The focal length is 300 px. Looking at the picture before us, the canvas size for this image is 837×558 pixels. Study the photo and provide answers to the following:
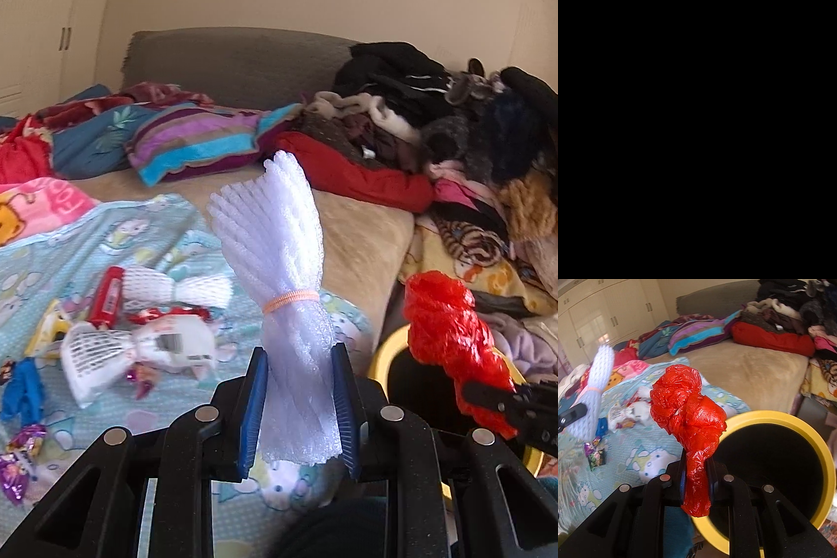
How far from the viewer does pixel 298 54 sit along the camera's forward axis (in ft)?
4.051

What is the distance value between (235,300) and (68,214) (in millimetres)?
401

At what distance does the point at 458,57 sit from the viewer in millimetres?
1053

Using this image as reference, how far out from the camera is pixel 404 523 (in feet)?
0.131

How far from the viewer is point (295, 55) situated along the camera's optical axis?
124.1 cm

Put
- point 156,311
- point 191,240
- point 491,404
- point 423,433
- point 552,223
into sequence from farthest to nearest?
point 552,223 → point 191,240 → point 156,311 → point 491,404 → point 423,433

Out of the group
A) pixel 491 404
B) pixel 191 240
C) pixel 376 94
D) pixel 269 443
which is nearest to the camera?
pixel 269 443

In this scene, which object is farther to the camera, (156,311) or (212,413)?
(156,311)

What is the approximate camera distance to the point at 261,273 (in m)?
0.134

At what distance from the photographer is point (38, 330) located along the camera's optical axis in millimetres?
260

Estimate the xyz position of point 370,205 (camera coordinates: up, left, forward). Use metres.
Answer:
(0.210, -0.256, 0.817)

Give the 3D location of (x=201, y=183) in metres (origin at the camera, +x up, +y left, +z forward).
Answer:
(0.245, 0.201, 0.738)

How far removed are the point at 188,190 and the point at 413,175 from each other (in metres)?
0.670

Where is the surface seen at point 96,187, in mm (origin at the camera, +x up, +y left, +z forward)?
(234, 471, 653)

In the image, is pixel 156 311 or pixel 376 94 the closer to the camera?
pixel 156 311

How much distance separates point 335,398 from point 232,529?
186 mm

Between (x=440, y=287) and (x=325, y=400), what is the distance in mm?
135

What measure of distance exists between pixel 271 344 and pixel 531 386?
21.1 cm

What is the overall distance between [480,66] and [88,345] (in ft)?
5.393

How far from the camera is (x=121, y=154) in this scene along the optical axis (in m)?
0.759

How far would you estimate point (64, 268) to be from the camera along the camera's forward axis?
0.354 m

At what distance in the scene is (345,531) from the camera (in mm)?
157
